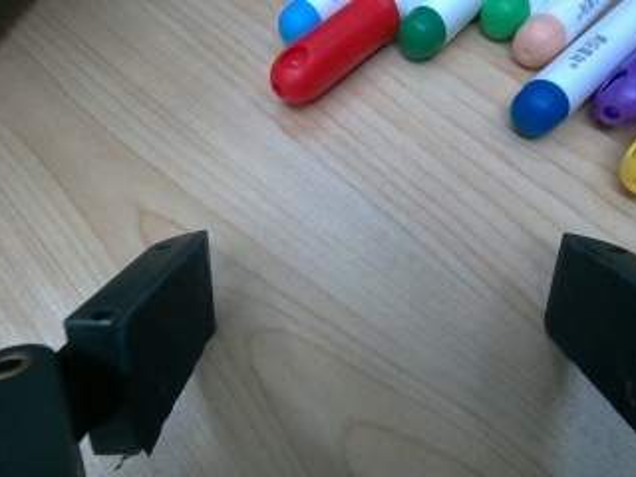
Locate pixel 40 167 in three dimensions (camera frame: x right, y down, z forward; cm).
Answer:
(-8.0, -2.0, 12.7)

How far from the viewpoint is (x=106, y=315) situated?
0.061 metres

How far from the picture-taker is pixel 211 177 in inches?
4.83

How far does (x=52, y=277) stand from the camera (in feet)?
0.363

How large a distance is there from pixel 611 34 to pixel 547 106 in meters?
0.034

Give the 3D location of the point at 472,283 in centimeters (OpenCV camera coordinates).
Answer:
(3.8, 1.1, 10.4)

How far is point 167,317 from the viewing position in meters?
0.072

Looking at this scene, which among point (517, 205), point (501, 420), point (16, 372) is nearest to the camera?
point (16, 372)

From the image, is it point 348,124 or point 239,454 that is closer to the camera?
point 239,454

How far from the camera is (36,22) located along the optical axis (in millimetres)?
159

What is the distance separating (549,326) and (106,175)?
0.123 m

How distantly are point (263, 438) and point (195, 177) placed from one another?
2.79 inches

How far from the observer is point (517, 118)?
120 mm

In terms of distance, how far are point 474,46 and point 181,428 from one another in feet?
0.471

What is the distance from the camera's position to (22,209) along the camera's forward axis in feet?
0.396

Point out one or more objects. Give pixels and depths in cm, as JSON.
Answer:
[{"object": "marker caps", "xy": [334, 46], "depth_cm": 12.6}]

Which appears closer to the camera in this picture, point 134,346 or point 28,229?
point 134,346

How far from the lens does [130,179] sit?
124 millimetres
